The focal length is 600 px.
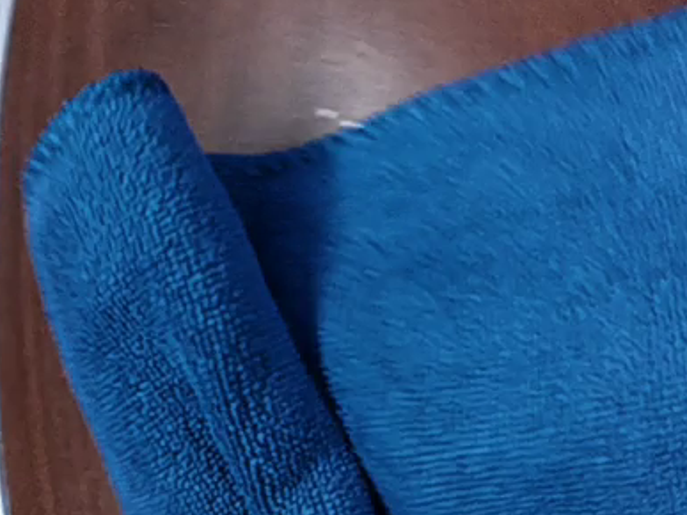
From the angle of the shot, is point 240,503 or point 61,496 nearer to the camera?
point 240,503

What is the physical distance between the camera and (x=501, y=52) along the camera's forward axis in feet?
0.323

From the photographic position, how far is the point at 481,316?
0.309 ft

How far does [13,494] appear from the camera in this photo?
15.2 centimetres

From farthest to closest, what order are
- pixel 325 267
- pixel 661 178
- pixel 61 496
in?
pixel 61 496, pixel 325 267, pixel 661 178

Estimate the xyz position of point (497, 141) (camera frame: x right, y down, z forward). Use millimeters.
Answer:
(25, -19, 95)

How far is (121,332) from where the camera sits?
0.096 m

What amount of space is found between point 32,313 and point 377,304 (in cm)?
10.5

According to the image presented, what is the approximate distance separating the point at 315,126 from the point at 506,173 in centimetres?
3.9

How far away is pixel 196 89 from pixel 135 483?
0.276 ft

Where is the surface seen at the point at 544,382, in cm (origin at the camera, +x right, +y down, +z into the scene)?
(3.1, 1.9, 8.8)

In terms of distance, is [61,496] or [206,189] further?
[61,496]

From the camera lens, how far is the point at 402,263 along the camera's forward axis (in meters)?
0.100

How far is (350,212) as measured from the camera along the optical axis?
0.344 ft

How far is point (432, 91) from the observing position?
10.1 cm

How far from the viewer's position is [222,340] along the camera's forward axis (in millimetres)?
89

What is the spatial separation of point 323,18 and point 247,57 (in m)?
0.019

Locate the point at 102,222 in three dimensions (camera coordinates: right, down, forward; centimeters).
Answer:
(-4.0, -0.6, 9.4)

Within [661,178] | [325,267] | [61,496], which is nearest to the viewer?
[661,178]

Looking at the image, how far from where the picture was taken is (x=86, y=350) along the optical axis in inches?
3.92

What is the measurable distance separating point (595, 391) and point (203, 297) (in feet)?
0.202

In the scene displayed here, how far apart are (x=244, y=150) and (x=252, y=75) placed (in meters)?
0.016

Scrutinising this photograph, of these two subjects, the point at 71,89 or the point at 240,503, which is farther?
the point at 71,89
